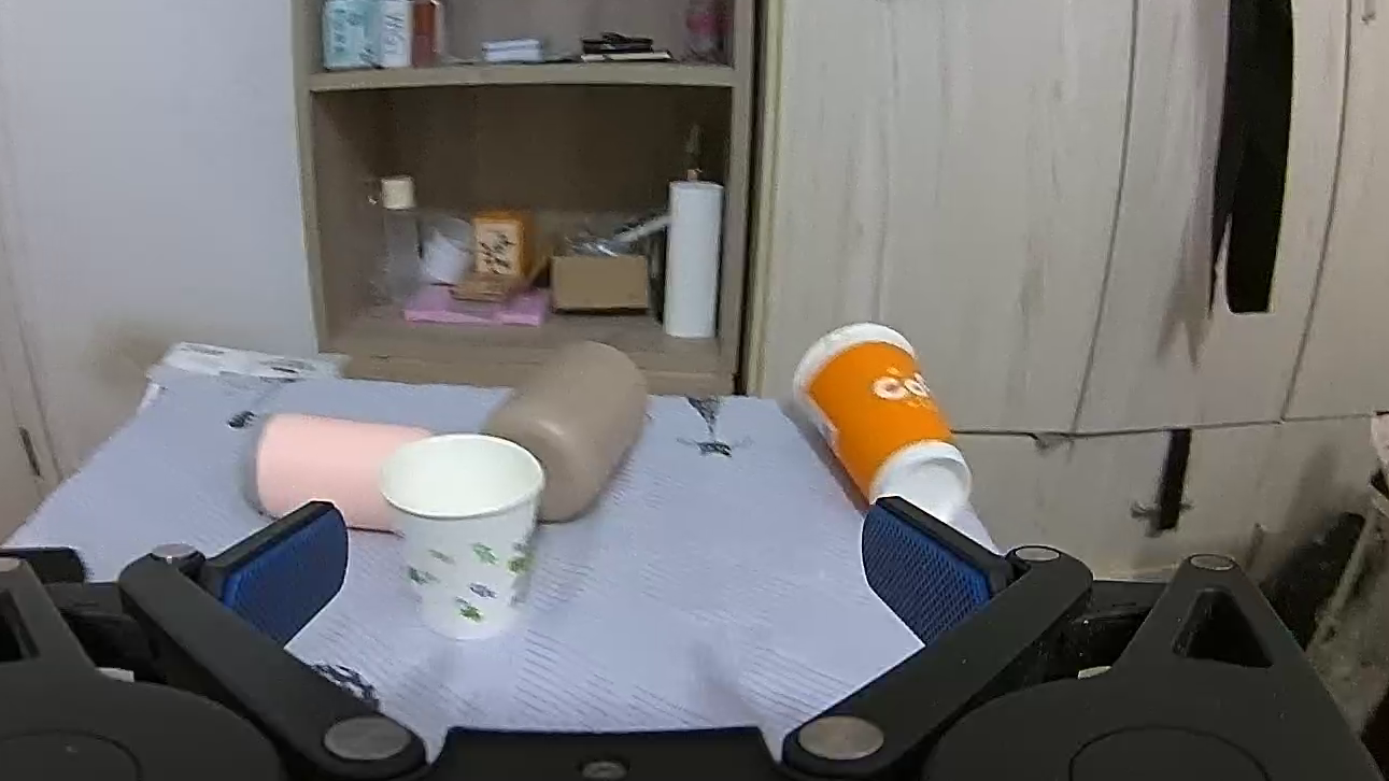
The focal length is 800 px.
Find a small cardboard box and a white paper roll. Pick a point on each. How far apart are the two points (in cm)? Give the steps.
Small cardboard box: at (600, 281), depth ≈ 97.5 cm
White paper roll: at (693, 258), depth ≈ 90.3 cm
Offset in the image plane ≈ 10.7 cm
Depth offset = 97.5 - 90.3 = 7.2 cm
Total distance = √(offset in the image plane² + depth offset²) = √(10.7² + 7.2²) = 12.9 cm
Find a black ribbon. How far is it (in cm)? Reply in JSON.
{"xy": [1252, 64], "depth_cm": 53.9}
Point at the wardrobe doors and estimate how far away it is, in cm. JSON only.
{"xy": [1042, 183], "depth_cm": 70.9}
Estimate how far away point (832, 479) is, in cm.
49.2
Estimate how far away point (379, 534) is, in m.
0.429
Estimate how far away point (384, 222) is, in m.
1.010
